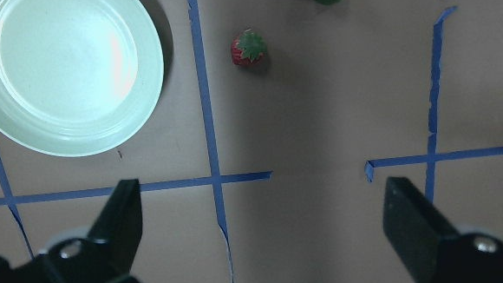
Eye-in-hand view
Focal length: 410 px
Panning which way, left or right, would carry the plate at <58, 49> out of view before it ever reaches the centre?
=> right
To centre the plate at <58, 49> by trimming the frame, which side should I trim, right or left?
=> right
